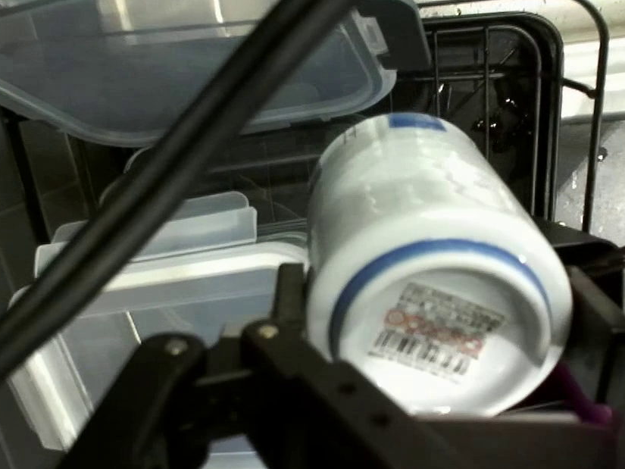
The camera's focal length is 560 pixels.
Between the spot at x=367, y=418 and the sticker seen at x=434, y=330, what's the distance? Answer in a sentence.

It comes to 2.3 inches.

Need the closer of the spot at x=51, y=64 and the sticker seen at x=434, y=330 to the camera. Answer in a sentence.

The closer one is the sticker seen at x=434, y=330.

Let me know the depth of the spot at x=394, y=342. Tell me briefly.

Maybe 5.6 inches.

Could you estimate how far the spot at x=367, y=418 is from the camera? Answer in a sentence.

I'd estimate 3.4 inches.

